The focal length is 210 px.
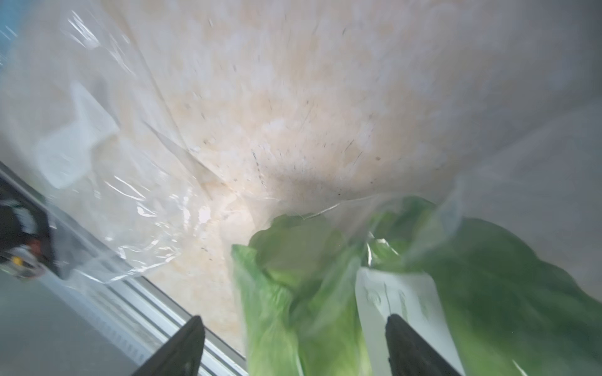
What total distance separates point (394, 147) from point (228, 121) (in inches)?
6.25

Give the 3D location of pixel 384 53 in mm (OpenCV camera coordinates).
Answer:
(70, -108, 167)

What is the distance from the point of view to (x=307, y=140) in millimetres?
197

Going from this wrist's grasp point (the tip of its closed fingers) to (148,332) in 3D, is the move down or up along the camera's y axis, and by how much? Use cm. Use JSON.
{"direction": "down", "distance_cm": 12.9}

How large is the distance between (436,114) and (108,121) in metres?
0.34

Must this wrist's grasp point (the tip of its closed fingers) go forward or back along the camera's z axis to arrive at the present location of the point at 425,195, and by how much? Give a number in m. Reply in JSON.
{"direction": "forward", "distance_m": 0.087}

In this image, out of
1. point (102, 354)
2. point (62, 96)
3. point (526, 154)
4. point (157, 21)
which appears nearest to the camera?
point (526, 154)

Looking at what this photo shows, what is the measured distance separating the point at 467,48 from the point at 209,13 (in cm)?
21.5

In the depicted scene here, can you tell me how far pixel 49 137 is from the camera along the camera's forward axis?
0.27 metres

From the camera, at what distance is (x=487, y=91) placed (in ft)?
0.51

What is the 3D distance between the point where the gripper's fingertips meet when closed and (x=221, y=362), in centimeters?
26.6

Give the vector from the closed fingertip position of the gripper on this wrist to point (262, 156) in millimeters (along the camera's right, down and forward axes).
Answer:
(-35, -90, 116)

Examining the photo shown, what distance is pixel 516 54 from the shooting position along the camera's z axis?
0.486 feet

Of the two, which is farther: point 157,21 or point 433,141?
point 157,21

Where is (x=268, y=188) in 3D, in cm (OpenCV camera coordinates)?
(-2.9, -1.0, 21.7)

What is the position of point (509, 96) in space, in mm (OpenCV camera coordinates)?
(156, -70, 154)

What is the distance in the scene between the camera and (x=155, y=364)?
2.60 inches

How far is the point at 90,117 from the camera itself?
0.25m

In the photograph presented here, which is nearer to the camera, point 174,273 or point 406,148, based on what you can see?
point 406,148

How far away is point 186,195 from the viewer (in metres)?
0.24

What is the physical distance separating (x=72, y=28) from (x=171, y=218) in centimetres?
22.0

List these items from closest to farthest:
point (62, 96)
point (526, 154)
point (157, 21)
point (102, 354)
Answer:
point (526, 154), point (157, 21), point (62, 96), point (102, 354)

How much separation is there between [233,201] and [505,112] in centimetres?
24.4

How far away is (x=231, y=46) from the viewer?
195mm

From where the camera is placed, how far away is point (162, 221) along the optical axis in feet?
0.85

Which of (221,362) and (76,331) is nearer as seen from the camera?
(221,362)

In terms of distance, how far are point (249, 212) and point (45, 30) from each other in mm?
305
